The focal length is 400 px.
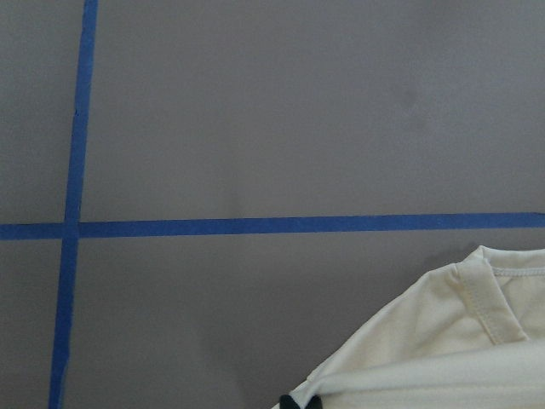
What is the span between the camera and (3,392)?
0.737 feet

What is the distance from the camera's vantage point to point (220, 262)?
0.805ft

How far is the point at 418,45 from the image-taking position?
0.929 feet

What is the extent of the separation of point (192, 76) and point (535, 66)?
245mm

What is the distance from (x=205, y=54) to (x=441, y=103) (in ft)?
0.55

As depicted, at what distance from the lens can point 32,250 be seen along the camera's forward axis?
0.24 metres

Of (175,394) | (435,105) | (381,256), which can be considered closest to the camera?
(175,394)

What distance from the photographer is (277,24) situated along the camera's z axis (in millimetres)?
284

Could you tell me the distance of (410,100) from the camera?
0.27 meters

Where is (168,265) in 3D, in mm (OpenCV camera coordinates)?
(-65, 36, 244)

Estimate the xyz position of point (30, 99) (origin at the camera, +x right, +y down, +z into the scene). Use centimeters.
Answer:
(-16.4, -7.3, 26.6)

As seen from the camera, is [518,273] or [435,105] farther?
[435,105]

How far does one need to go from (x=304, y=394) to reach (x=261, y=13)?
9.85 inches

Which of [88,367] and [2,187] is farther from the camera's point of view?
[2,187]

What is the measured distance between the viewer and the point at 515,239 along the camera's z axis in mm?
255

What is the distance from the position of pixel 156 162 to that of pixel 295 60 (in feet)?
0.39

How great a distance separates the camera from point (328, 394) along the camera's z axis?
7.28 inches

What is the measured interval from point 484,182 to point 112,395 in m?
0.27

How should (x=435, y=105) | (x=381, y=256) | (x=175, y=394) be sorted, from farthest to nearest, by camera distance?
(x=435, y=105), (x=381, y=256), (x=175, y=394)

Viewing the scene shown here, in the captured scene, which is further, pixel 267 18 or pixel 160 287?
pixel 267 18

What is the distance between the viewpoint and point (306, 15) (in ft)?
0.94

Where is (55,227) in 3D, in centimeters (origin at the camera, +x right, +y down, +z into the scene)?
(-13.5, 1.3, 24.6)

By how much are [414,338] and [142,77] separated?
9.57 inches
